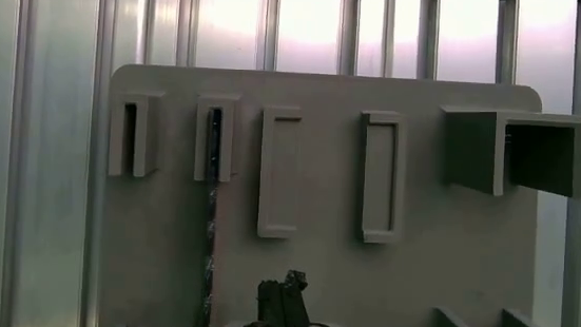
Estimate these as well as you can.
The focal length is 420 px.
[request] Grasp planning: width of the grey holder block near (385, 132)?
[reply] 0.7in
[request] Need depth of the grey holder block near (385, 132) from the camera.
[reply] 7.5in
